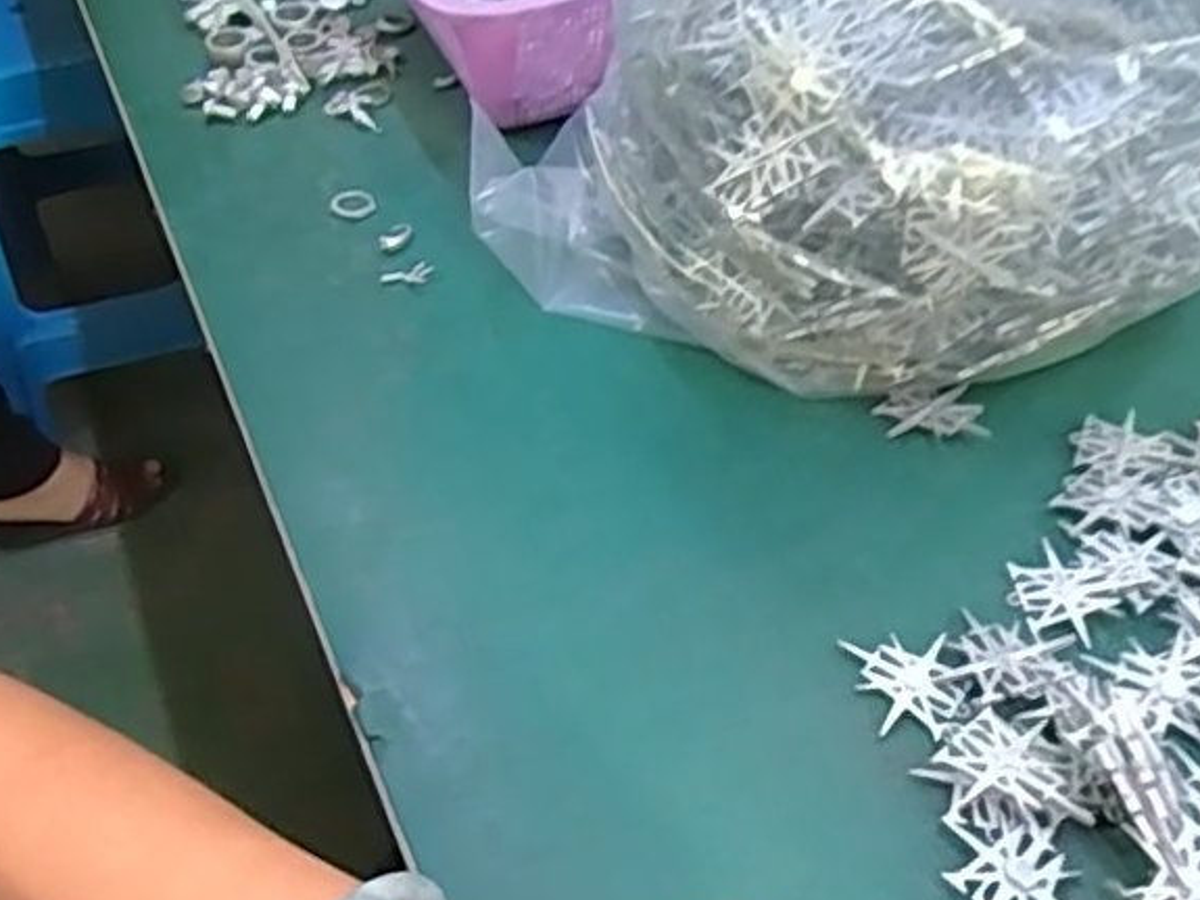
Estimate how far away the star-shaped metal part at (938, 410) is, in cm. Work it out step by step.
Edge pixels: (872, 414), (983, 409)
Physical span ≈ 4.2 cm
Apparent span = √((983 − 872)² + (414 − 409)²) = 111 px
Focal length ≈ 1160 px
Distance from the camera = focal length × physical span ÷ apparent span = 1160 × 4.2 ÷ 111 = 43.9 cm
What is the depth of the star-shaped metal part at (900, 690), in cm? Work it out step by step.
Edge pixels: (857, 688), (966, 688)
Physical span ≈ 3.4 cm
Apparent span = 966 − 857 = 109 px
Distance from the camera = focal length × physical span ÷ apparent span = 1160 × 3.4 ÷ 109 = 36.2 cm
